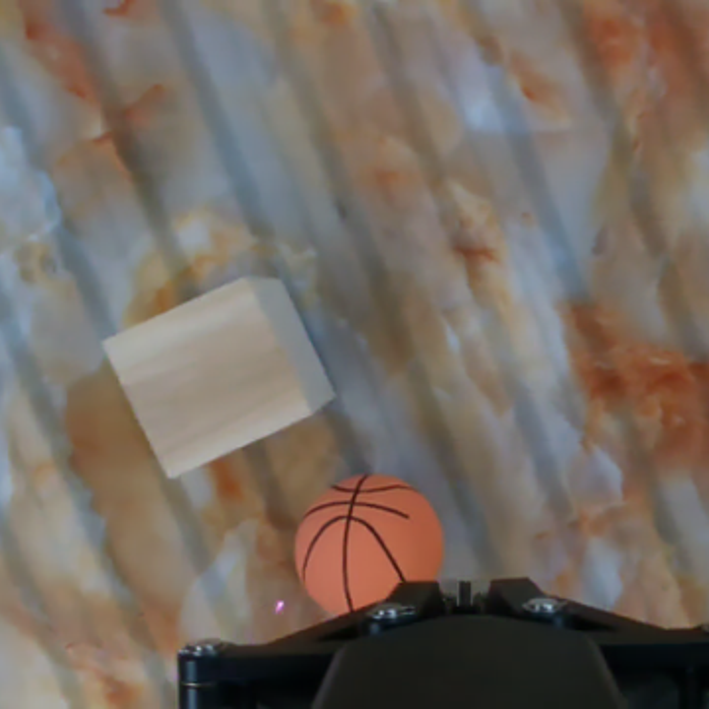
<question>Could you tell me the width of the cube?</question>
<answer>3.0 inches</answer>
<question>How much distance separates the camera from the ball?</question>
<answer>13.6 inches</answer>
